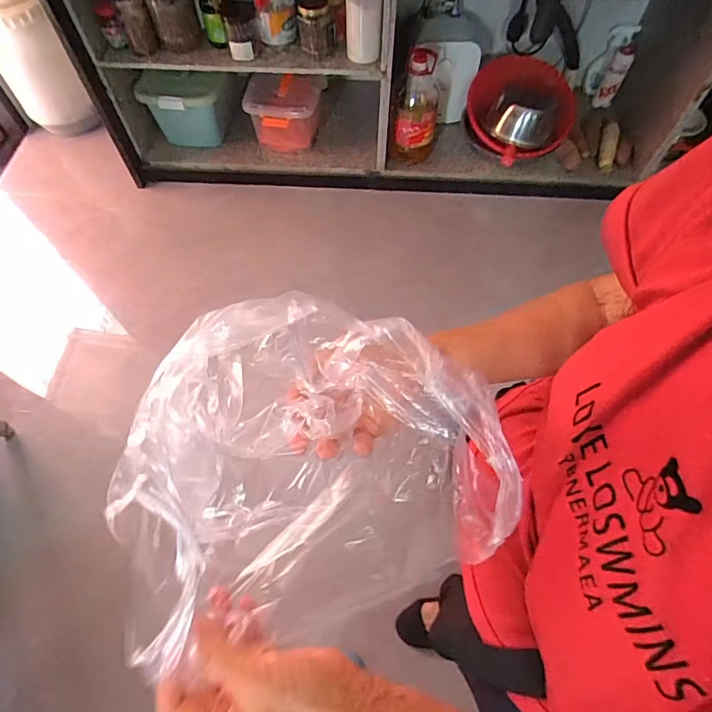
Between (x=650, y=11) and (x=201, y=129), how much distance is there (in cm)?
163.1

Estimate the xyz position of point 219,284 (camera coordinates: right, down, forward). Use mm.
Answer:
(-428, -228, 1452)

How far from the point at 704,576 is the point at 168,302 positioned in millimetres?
1443

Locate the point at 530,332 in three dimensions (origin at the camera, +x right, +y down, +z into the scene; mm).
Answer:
(153, -22, 415)

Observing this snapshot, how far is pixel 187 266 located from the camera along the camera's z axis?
1431mm

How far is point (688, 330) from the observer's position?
224 millimetres

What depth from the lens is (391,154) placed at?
1543mm

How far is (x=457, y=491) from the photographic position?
1.224 feet

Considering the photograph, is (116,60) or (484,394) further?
(116,60)

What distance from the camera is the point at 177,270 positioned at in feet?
4.683

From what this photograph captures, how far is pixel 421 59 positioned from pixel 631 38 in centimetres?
88.7

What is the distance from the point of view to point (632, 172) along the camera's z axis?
160.4 centimetres

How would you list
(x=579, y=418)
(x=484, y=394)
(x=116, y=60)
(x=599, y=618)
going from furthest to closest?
1. (x=116, y=60)
2. (x=484, y=394)
3. (x=579, y=418)
4. (x=599, y=618)

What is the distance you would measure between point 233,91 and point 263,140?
0.190 meters

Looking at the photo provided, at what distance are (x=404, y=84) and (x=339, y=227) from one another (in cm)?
50.5

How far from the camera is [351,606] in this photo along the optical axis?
34.2 cm

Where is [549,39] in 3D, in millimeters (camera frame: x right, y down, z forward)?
(675, -1107, 1589)

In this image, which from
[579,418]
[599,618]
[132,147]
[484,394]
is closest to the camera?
[599,618]

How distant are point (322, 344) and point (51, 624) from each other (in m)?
1.369

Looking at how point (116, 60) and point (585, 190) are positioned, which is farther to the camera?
point (585, 190)

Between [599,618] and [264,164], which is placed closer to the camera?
[599,618]

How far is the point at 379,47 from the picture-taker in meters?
1.298

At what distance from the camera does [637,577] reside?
23.5 centimetres
